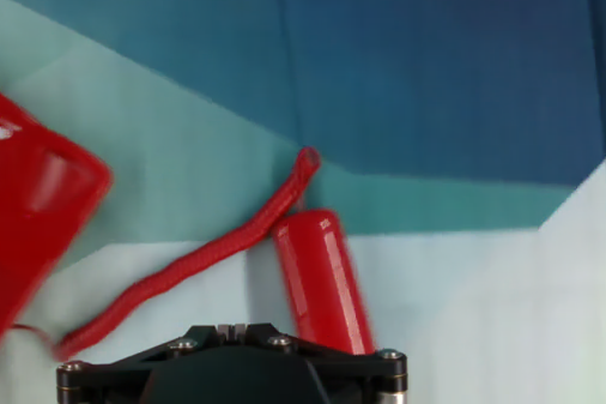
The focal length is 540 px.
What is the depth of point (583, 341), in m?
0.39
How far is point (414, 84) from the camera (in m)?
0.38
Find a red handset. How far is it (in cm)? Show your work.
Pixel: (328, 309)
Endpoints: (288, 296), (355, 277)
Apparent size = sqrt((355 - 288)^2 + (296 - 277)^2) = 70 px
True size ≈ 4.5 cm
Depth = focal length * true size / apparent size = 540 * 4.5 / 70 = 34.7 cm
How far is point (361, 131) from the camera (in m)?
0.38
